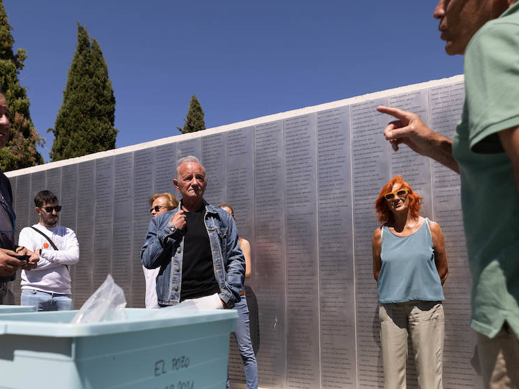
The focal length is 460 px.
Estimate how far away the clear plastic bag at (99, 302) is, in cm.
89.4
